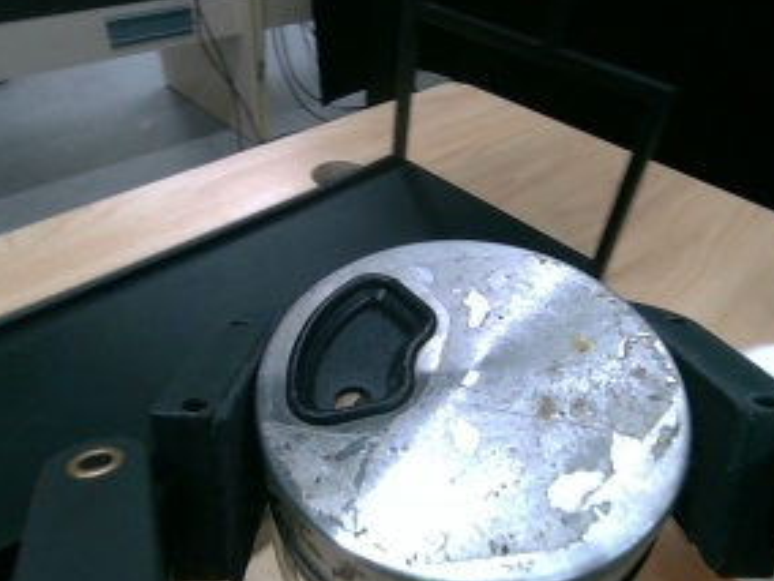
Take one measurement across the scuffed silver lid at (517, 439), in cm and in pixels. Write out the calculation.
Physical size ≈ 5.3 cm
Edges: (260, 439), (690, 439)
Size in the image = 690 - 260 = 430 px
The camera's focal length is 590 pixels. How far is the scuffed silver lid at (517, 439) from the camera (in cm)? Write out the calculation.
Depth = focal length * physical size / size in the image = 590 * 5.3 / 430 = 7.3 cm
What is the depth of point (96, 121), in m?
1.977
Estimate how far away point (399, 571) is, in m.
0.062
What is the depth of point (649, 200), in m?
0.587
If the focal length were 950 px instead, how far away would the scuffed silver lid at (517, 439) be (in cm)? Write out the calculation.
Depth = focal length * physical size / size in the image = 950 * 5.3 / 430 = 11.7 cm
